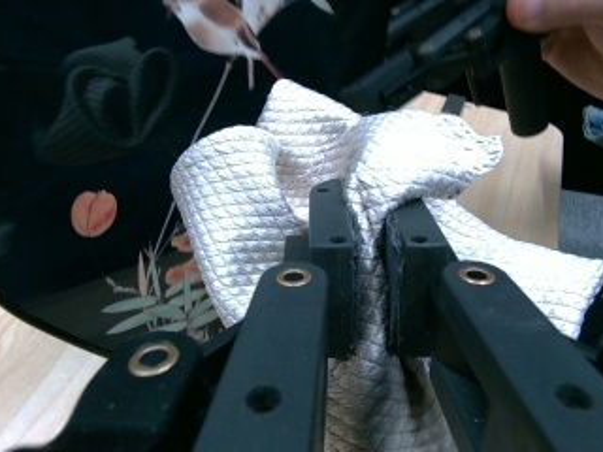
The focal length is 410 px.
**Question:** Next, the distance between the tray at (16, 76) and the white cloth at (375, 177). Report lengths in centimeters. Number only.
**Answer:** 11.5

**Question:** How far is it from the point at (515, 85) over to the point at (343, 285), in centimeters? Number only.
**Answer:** 21.1

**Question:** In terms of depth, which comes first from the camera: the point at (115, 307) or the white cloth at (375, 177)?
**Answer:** white cloth at (375, 177)

